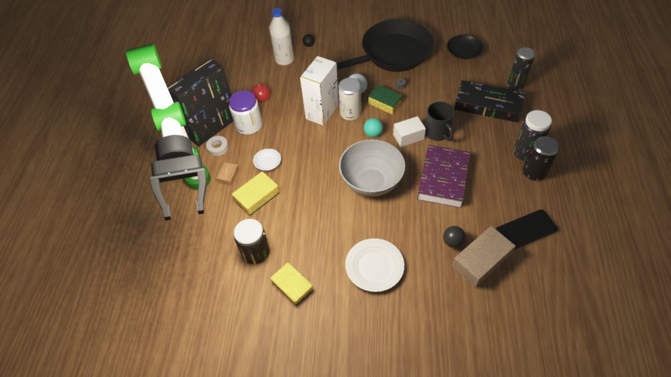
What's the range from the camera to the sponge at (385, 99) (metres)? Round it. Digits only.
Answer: 1.6
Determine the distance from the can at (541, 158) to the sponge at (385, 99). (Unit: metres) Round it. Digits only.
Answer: 0.5
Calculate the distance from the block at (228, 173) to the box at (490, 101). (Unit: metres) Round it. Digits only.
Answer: 0.8
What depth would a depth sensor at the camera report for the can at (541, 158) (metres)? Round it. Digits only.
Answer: 1.3
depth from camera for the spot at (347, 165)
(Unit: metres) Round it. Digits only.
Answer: 1.4
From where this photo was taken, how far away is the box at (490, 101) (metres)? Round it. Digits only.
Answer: 1.6
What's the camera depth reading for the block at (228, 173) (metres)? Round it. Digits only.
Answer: 1.5
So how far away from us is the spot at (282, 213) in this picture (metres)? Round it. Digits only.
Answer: 1.4
